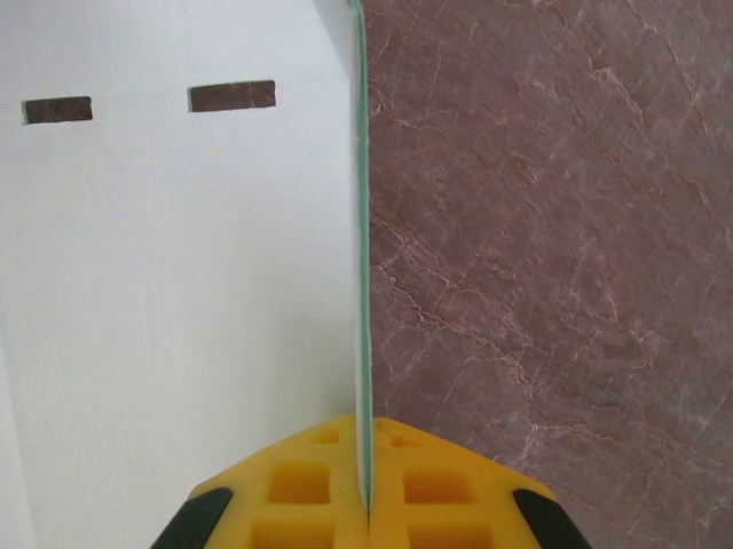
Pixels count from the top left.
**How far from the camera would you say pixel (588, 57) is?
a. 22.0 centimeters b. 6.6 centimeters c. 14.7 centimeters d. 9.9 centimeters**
a

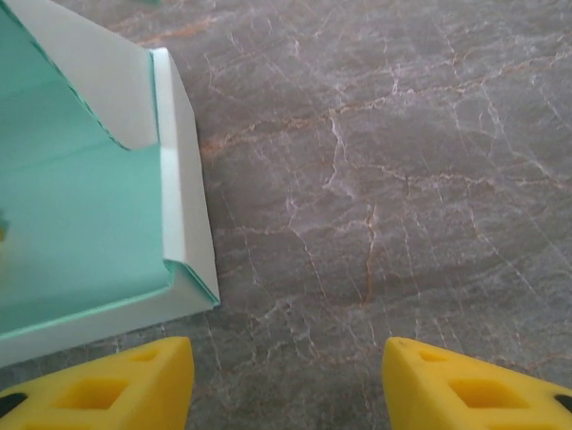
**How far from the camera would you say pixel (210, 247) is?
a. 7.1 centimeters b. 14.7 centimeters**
b

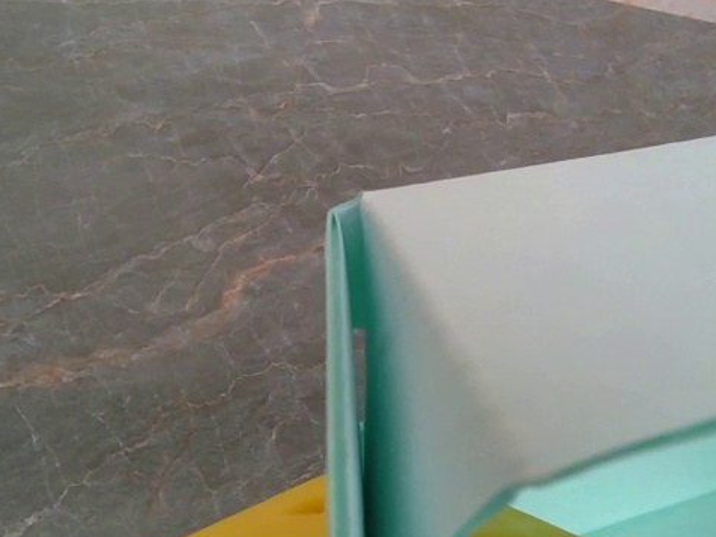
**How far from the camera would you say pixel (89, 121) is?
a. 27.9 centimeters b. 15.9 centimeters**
a

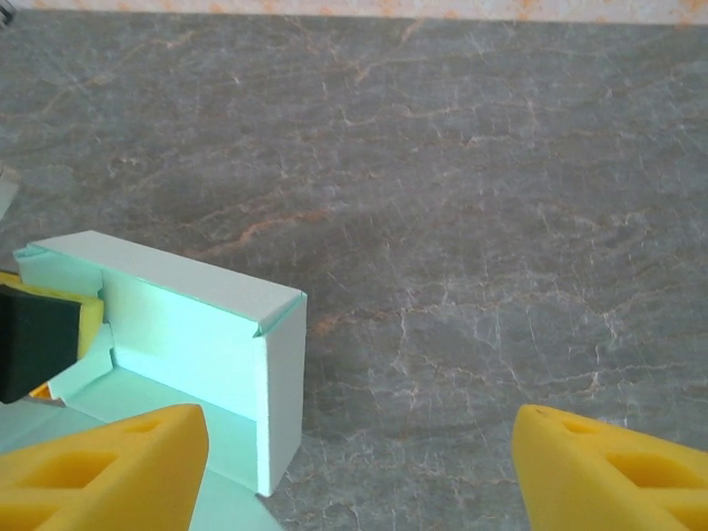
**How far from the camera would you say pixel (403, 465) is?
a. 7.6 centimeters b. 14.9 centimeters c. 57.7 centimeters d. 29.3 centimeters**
d

